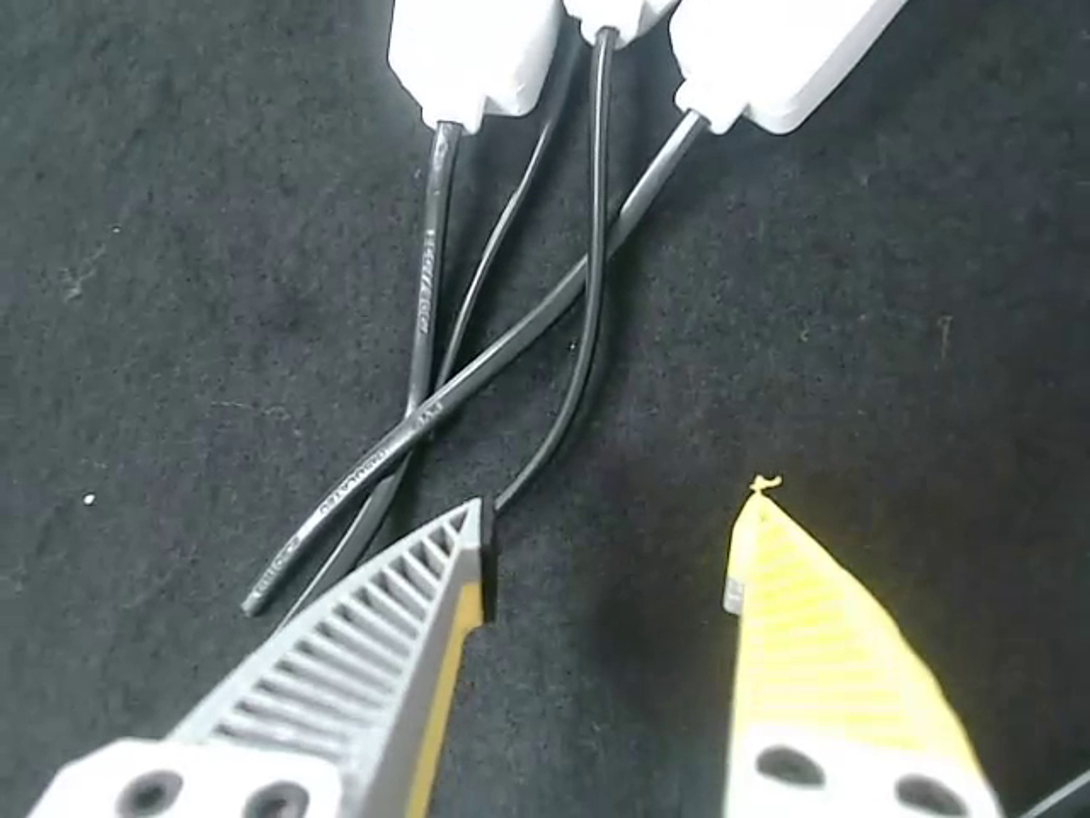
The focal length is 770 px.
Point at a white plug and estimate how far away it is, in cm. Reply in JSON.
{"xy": [470, 58], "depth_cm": 15.0}
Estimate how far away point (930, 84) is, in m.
0.143
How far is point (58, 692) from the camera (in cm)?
17.0
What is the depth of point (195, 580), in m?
0.165
